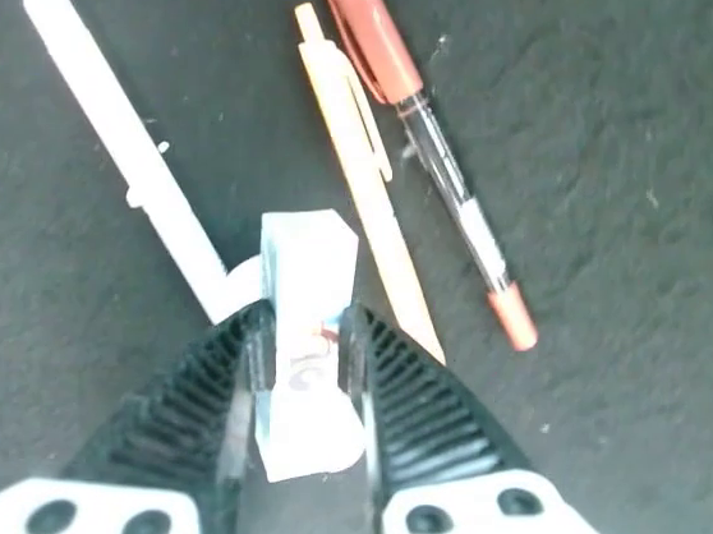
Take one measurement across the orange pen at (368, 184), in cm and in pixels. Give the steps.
Real size ~ 1.6 cm
Edges: (349, 192), (390, 177)
Apparent size = sqrt((390 - 349)**2 + (192 - 177)**2) = 44 px
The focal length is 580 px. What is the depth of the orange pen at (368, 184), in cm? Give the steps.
Depth = focal length * real size / apparent size = 580 * 1.6 / 44 = 21.1 cm
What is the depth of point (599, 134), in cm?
20.8
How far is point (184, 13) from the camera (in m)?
0.192
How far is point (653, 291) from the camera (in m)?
0.225
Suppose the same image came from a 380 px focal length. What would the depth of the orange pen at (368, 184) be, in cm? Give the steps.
Depth = focal length * real size / apparent size = 380 * 1.6 / 44 = 13.8 cm
